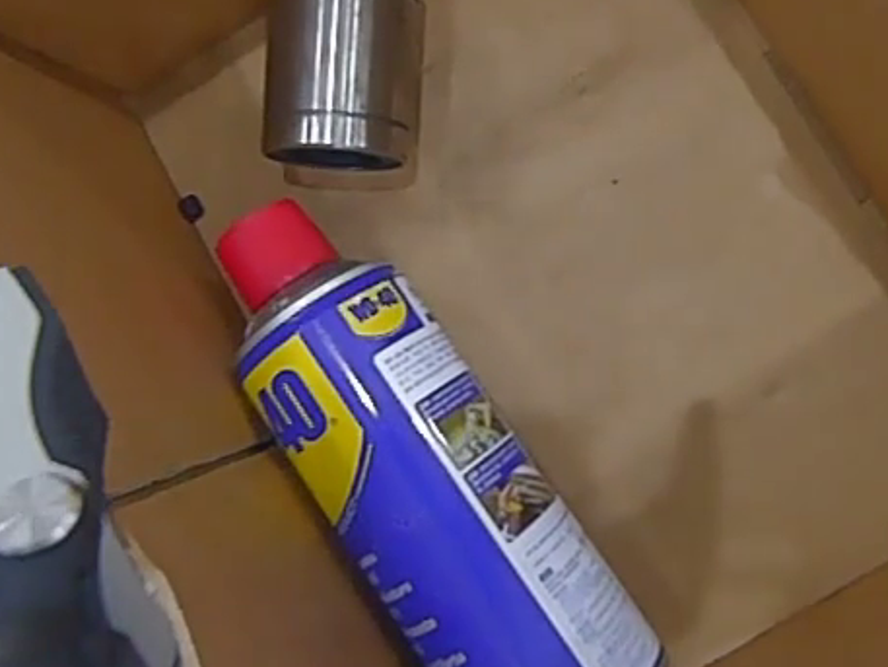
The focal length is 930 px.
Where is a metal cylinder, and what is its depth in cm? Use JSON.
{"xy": [342, 8], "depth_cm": 31.1}
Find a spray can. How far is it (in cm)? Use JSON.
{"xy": [490, 580], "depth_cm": 27.0}
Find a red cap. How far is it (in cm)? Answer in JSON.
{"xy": [274, 244], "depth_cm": 30.1}
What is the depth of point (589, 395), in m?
0.335
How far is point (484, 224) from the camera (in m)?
0.345
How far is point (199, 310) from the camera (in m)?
0.302
